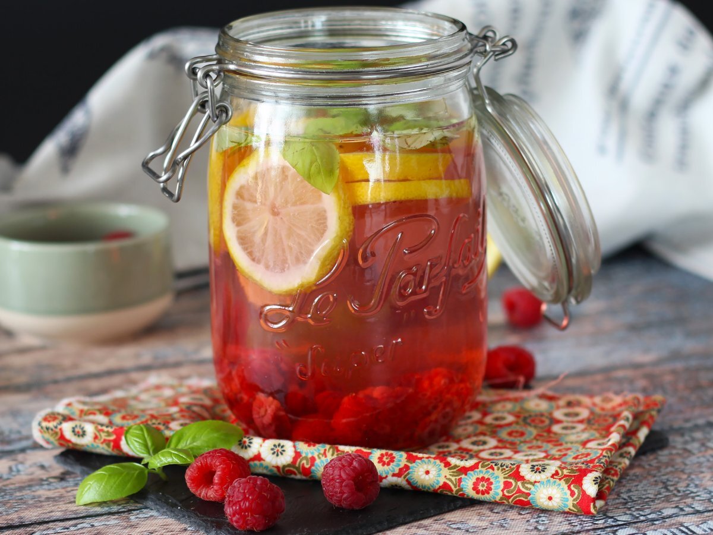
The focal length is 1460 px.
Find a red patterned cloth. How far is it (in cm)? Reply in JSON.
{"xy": [460, 463], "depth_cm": 53.7}
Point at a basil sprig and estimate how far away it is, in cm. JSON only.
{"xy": [154, 457], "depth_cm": 54.8}
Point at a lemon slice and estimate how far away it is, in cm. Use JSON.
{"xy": [282, 224], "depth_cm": 53.4}
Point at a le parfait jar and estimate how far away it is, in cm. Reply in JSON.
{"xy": [368, 218], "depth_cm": 53.1}
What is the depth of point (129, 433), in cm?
55.9
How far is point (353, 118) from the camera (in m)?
0.529
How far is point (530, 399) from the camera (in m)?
0.621
